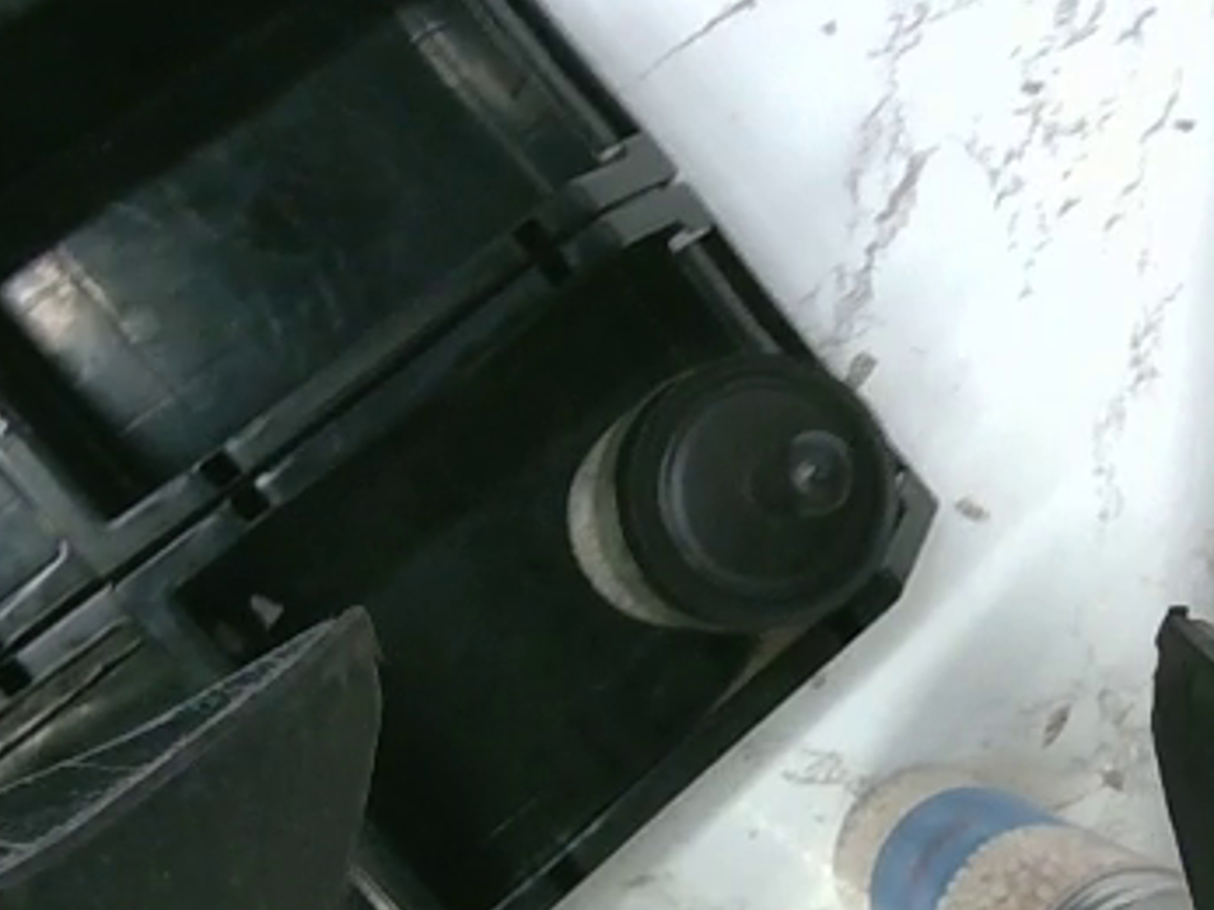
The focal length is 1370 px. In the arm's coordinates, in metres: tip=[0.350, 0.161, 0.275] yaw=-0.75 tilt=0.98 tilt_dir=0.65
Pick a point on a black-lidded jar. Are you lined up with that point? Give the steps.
Black-lidded jar: pixel (736, 498)
Spot straight below the gripper: (555, 619)
Error right in the image ≈ 0.029 m
Error up in the image ≈ 0.027 m
Image right, in the arm's axes = (cos(yaw), sin(yaw)) = (cos(-0.75), sin(-0.75)) = (0.732, -0.682)
Image up, in the arm's axes = (-sin(yaw), cos(yaw)) = (0.682, 0.732)
Move = error right * image right + error up * image up = 0.029 * (0.732, -0.682) + 0.027 * (0.682, 0.732) = (0.040, 0.000) m
Goal = tip + move = (0.350, 0.161) + (0.040, 0.000) = (0.390, 0.161) m
Length of the move = sqrt(0.040^2 + 0.000^2) = 0.040 m
Lined up (within 0.02 m)? 0.040 >= 0.02, so no
